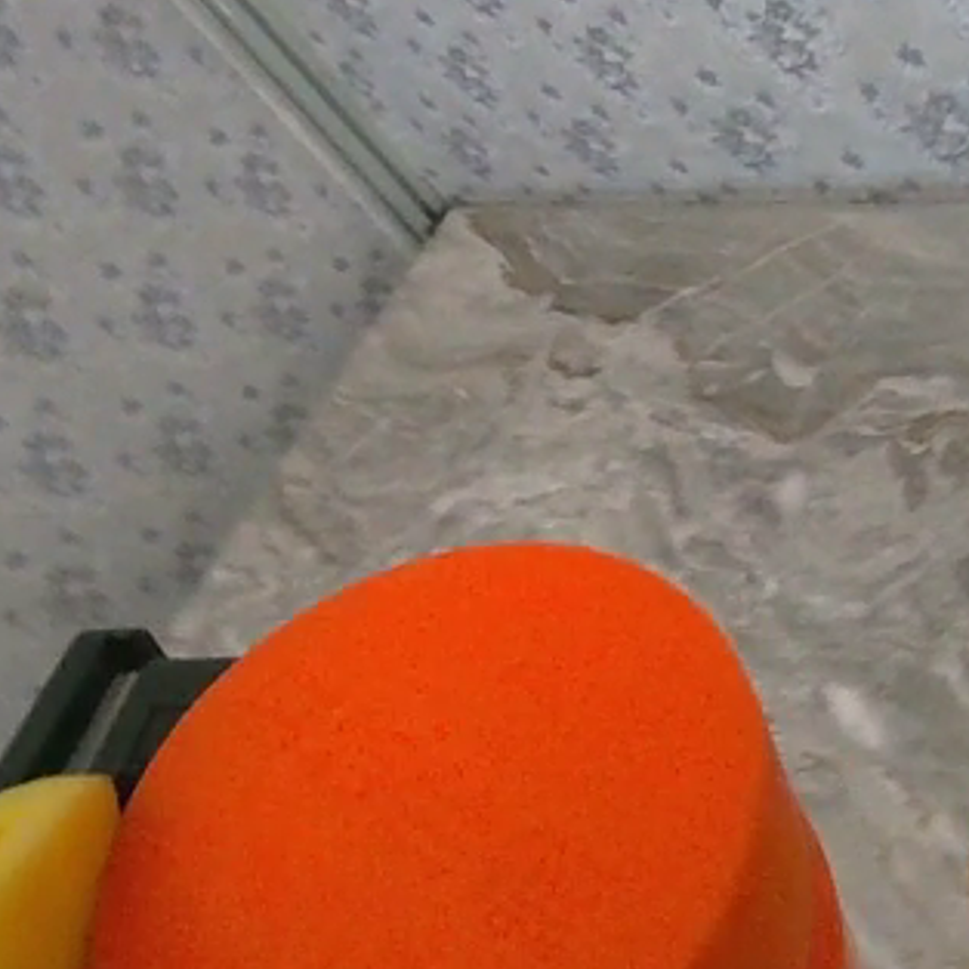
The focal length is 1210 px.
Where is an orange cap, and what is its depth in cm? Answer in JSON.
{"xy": [467, 853], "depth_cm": 7.7}
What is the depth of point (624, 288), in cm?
69.3
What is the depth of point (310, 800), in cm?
8.3
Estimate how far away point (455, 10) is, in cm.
69.5
